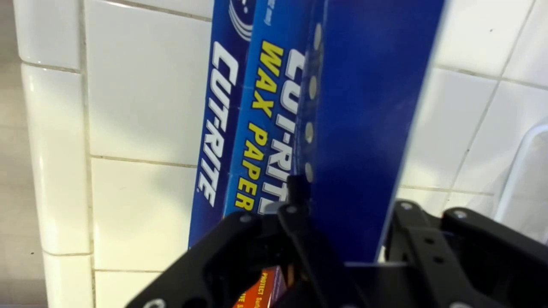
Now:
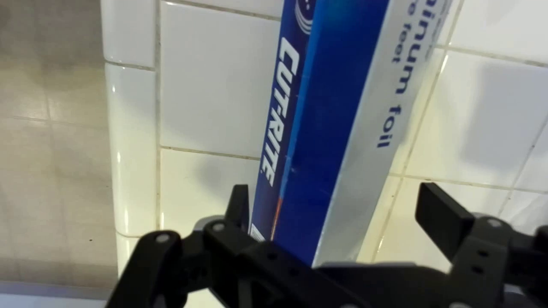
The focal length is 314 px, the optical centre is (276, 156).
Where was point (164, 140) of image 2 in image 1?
[94, 149]
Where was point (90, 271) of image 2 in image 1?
[32, 287]
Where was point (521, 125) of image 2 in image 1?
[457, 131]
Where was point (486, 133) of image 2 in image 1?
[425, 138]
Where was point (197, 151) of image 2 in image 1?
[133, 160]
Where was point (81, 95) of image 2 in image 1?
[19, 95]
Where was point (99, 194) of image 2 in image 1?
hidden
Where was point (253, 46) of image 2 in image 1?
[191, 49]
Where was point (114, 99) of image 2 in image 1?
[33, 103]
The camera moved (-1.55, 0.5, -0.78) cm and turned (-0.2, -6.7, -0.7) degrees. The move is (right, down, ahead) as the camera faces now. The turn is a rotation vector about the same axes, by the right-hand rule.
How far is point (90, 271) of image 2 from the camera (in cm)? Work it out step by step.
Match in image 1: (32, 287)
Lens distortion: small
With the camera's turn undone = (32, 287) rotated by (0.2, 6.7, 0.7) degrees = (85, 273)
Parallax in x = 85 - 90 = -5 px, too small to triangulate
Estimated depth ≈ 146.2 cm
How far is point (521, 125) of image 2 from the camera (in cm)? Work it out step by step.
Match in image 1: (457, 131)
Lens distortion: small
With the camera's turn undone = (457, 131) rotated by (0.2, 6.7, 0.7) degrees = (510, 130)
Parallax in x = 510 - 521 = -11 px
Pixels from centre = 510 - 276 = 234 px
Depth = (focal length · move right - pixels from centre · move ahead) / parallax = (314 · (-1.55) - 234 · (-0.78)) / (-11) = (-486.7 - (-182.52)) / (-11) = -304.18 / (-11) = 27.7 cm
